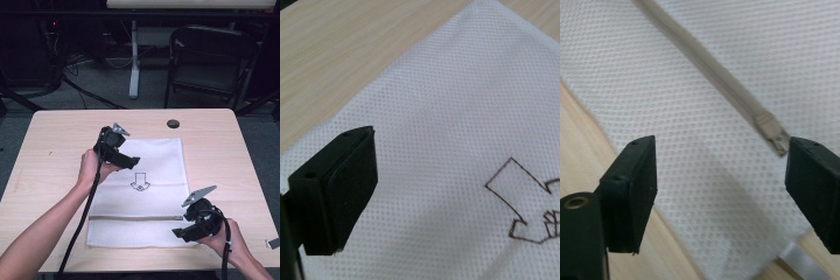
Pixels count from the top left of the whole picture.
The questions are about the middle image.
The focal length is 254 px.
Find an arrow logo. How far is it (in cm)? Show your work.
Position in the image: (532, 204)
Opposite edges: (512, 237), (537, 182)
Apparent span = sqrt((537 - 512)**2 + (237 - 182)**2) = 60 px
Physical span ~ 4.9 cm
Depth = focal length * physical span / apparent span = 254 * 4.9 / 60 = 20.7 cm
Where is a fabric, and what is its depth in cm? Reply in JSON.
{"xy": [491, 99], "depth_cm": 24.2}
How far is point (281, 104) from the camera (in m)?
0.243
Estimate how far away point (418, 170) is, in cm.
21.6
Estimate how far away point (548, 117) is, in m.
0.234
